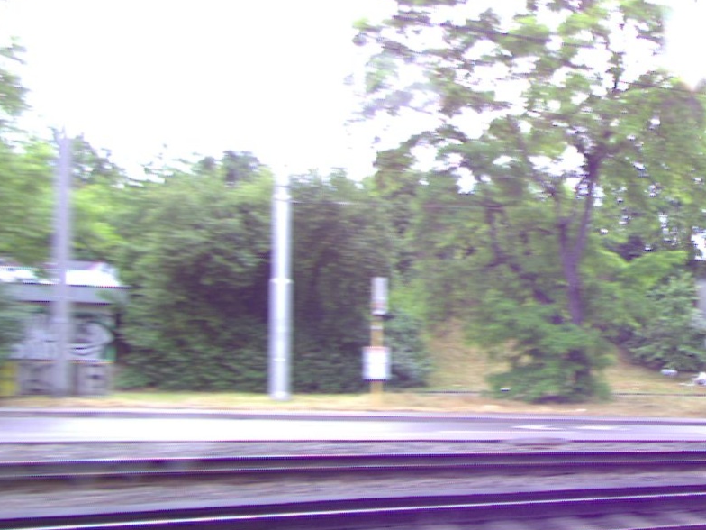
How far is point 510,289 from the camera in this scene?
3090cm

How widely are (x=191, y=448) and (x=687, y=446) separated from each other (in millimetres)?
7568

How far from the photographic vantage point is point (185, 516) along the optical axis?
7.77m

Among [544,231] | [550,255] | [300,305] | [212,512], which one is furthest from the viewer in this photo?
[300,305]

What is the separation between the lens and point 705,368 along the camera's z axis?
44.5 metres

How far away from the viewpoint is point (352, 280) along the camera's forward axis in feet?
115

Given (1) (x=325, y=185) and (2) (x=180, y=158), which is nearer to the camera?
(1) (x=325, y=185)

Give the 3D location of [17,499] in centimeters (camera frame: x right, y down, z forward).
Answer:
(-307, 215, 911)

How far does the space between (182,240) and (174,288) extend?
1828 millimetres

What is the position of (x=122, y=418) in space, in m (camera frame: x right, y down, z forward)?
(-4.22, 2.84, 18.00)

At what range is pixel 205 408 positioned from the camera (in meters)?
20.5

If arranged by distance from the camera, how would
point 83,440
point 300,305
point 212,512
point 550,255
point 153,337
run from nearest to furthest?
point 212,512 < point 83,440 < point 550,255 < point 153,337 < point 300,305

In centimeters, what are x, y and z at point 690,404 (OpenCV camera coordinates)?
(1000, 394, 2505)

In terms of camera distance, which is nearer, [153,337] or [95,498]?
[95,498]

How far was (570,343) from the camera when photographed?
30026 mm

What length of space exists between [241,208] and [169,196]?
2.89 metres

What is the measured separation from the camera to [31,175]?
26.5 m

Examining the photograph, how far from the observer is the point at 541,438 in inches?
558

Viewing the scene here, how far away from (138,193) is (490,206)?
1680 cm

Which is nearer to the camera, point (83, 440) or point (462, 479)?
point (462, 479)

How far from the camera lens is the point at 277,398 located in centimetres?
2335

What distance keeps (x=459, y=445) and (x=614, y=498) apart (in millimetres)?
4470

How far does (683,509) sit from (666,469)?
254cm
